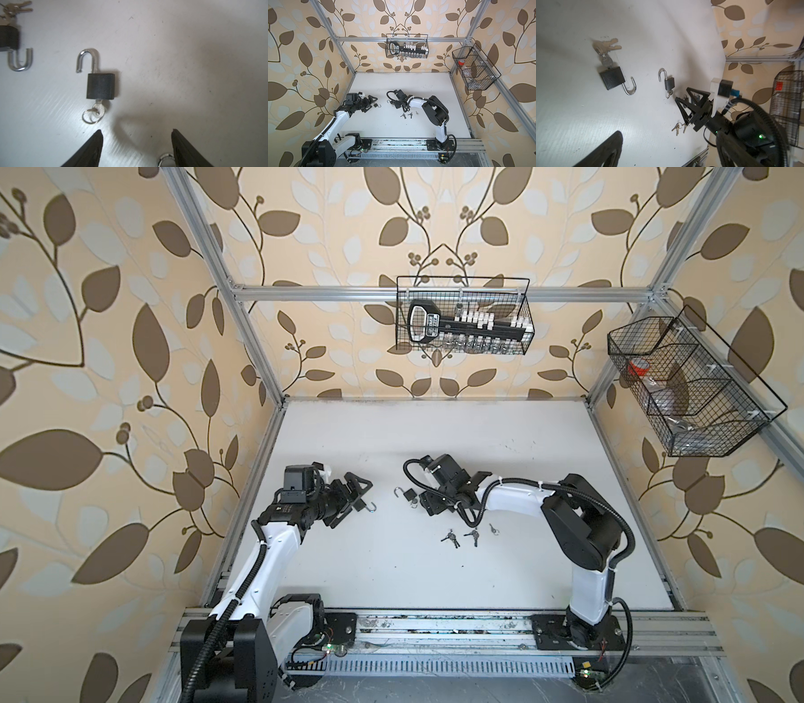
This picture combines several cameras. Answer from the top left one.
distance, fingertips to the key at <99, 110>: 5 centimeters
